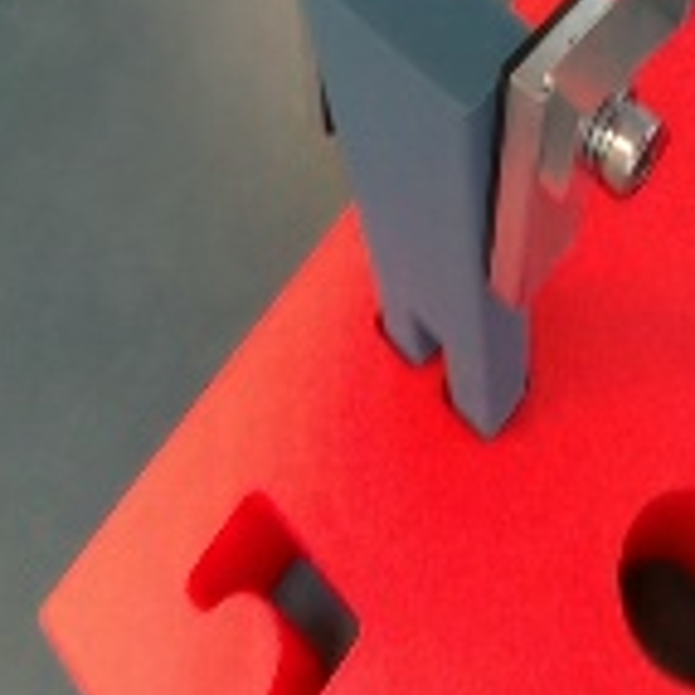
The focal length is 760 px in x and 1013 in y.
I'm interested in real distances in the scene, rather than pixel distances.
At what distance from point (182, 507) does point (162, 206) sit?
0.128 m

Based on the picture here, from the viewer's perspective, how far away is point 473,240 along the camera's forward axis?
13.0 cm

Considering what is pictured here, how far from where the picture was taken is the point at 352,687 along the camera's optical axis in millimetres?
179

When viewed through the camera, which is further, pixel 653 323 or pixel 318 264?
pixel 318 264

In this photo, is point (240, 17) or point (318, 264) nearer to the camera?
point (318, 264)

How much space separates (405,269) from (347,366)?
0.051 metres

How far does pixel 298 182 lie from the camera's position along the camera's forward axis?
0.295 meters

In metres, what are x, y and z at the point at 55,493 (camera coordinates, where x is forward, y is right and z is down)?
(0.270, -0.101, 0.038)

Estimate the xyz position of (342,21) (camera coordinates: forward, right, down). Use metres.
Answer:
(0.119, -0.001, -0.039)

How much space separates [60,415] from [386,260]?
0.162 metres

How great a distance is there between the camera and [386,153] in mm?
134

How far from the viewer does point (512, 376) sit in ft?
0.585

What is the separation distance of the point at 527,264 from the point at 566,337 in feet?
0.251

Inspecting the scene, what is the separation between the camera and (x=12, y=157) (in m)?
0.329

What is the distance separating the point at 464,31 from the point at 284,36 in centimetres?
22.7

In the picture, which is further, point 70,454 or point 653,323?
point 70,454

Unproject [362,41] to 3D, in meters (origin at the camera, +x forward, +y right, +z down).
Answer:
(0.118, 0.002, -0.036)

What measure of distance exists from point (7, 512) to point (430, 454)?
160mm

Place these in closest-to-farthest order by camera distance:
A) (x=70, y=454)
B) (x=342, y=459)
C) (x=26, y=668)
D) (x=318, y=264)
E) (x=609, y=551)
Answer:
(x=609, y=551), (x=342, y=459), (x=318, y=264), (x=26, y=668), (x=70, y=454)

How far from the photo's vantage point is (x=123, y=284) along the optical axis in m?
0.295

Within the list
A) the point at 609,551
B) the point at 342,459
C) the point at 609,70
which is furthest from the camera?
the point at 342,459

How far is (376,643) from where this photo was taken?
0.182m

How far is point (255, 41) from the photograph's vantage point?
1.068 feet
